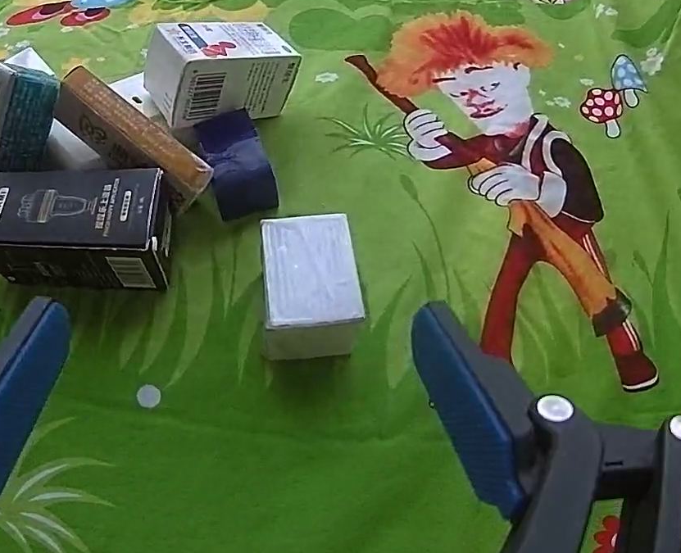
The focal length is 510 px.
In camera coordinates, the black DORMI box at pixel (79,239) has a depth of 17.6 centimetres.
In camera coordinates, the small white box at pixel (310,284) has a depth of 17.9 centimetres.
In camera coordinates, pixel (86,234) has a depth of 17.8 centimetres.
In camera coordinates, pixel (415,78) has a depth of 29.1 centimetres.
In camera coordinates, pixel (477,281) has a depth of 22.9 centimetres.
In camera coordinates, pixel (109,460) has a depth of 17.8 centimetres.
